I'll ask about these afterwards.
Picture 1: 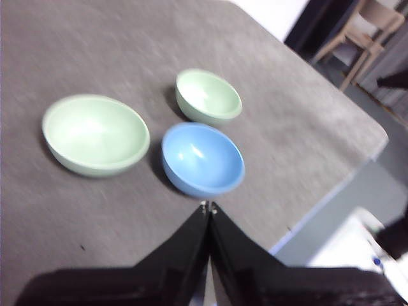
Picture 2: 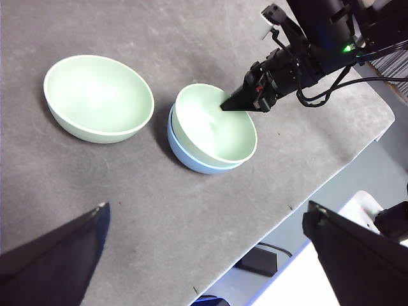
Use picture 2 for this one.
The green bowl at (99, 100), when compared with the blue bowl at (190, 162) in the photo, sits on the left.
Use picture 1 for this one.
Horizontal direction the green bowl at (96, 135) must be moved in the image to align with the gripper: right.
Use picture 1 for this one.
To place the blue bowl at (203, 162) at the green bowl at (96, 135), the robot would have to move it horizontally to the left in the image.
